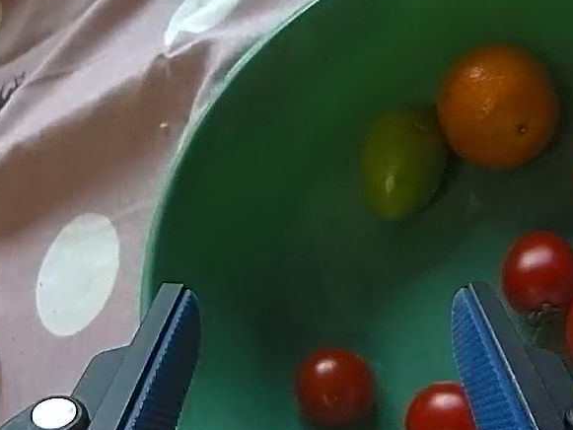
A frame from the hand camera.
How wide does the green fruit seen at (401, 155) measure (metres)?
About 0.032 m
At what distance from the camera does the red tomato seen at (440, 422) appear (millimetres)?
About 172 mm
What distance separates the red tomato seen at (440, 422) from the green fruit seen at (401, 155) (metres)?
About 0.098 m
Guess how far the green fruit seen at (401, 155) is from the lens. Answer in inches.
About 8.9 in
